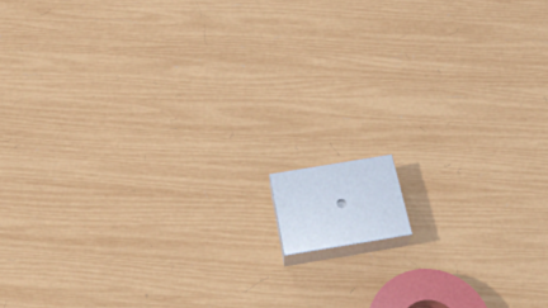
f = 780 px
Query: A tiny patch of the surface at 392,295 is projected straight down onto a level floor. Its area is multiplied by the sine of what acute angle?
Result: about 90 degrees
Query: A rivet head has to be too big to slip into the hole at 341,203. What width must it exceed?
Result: about 0.2 in
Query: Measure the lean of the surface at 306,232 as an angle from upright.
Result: about 90 degrees
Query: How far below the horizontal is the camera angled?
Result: about 65 degrees
